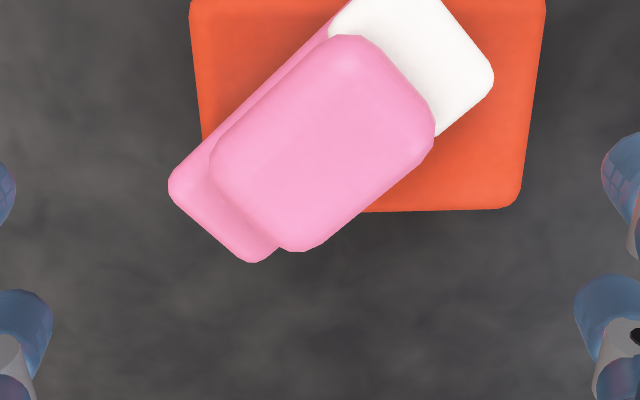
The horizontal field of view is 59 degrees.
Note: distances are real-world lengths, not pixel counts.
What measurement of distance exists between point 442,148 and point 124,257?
0.574ft

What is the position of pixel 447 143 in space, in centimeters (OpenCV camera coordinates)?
(4.9, -2.2, 21.7)

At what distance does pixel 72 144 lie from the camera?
0.877ft

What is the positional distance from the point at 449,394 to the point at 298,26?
0.242 meters

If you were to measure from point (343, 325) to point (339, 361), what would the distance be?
0.026m

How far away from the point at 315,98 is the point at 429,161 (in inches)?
2.89

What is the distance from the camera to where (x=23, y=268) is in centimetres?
29.6

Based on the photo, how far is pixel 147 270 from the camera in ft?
0.977

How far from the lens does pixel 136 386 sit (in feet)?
1.088

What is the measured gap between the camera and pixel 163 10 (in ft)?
0.795

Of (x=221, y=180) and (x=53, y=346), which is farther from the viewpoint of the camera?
(x=53, y=346)

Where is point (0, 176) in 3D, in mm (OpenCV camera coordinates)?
(-69, -5, 121)

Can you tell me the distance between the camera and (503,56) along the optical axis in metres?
0.203

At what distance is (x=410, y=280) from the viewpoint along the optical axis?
11.93 inches

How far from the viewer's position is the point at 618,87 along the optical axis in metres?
0.260

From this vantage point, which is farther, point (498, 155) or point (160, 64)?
point (160, 64)

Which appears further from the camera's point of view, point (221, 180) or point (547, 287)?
point (547, 287)

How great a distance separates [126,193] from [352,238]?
0.115m

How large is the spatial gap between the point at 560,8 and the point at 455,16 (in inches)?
3.01

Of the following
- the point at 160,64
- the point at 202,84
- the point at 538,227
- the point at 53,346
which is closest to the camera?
the point at 202,84

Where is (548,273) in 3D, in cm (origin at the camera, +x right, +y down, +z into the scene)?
(12.3, 3.9, 30.3)

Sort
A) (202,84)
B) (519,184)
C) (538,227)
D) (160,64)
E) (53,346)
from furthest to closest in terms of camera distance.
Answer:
(53,346) > (538,227) > (160,64) > (519,184) > (202,84)

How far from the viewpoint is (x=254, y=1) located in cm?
19.6
